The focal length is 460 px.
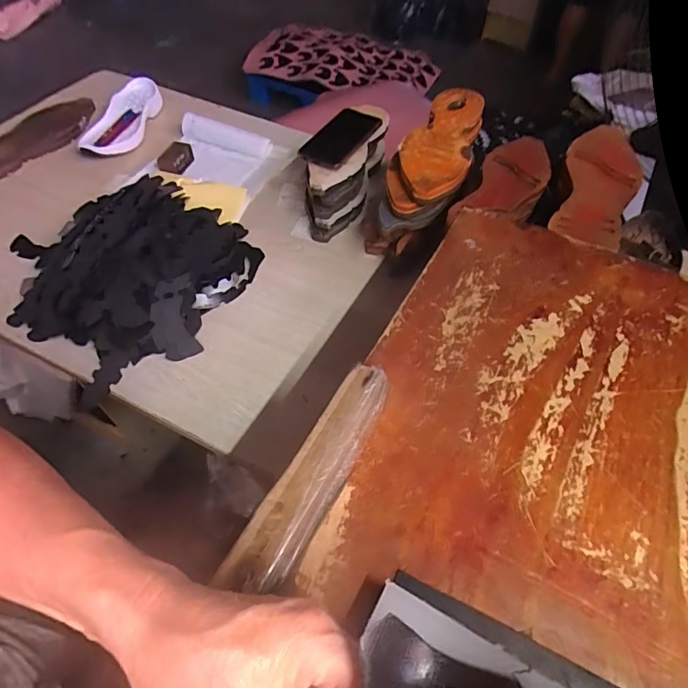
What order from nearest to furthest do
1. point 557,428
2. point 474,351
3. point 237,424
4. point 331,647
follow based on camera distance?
point 331,647 → point 557,428 → point 474,351 → point 237,424

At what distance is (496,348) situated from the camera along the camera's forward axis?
0.44m

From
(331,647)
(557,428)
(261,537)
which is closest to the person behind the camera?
(331,647)

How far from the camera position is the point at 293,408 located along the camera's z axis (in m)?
0.62

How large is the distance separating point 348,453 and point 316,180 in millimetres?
487

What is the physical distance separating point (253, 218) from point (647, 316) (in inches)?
25.91

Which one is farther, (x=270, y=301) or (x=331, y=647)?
(x=270, y=301)

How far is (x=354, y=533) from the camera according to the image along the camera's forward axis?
34.7 cm

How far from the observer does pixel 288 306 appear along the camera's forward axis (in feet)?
2.39

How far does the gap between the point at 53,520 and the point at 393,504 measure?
0.23 m

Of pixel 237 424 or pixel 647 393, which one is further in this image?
pixel 237 424

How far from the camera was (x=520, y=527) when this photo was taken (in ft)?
1.14

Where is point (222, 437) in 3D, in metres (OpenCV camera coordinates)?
(-0.157, 0.121, 0.593)

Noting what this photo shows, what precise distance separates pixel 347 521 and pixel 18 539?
21.0 centimetres

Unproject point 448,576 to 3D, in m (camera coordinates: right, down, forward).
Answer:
(0.075, 0.167, 0.326)

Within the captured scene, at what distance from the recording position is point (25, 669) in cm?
32.2

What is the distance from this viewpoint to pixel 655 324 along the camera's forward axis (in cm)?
45.3

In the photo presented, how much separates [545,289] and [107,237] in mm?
589

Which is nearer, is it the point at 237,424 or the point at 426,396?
the point at 426,396

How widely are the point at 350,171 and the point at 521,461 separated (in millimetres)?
540

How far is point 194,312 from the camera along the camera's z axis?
2.208ft

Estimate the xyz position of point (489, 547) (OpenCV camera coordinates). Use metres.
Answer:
(0.108, 0.151, 0.338)

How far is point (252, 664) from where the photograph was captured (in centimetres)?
19.8
